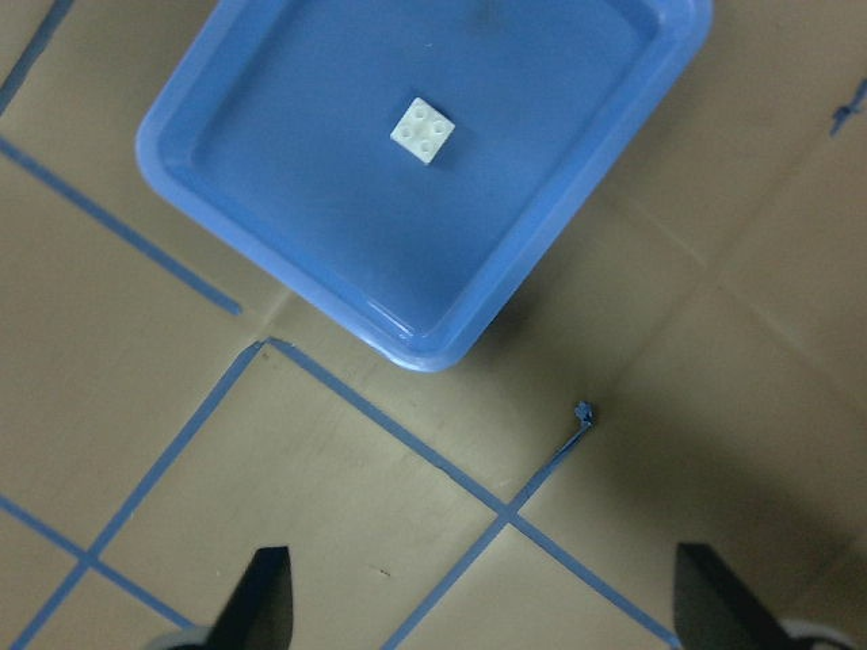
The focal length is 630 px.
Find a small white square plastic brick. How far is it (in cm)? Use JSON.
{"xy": [423, 129], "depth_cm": 42.9}
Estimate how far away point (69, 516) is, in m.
0.49
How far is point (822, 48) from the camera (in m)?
0.45
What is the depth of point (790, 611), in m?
0.53
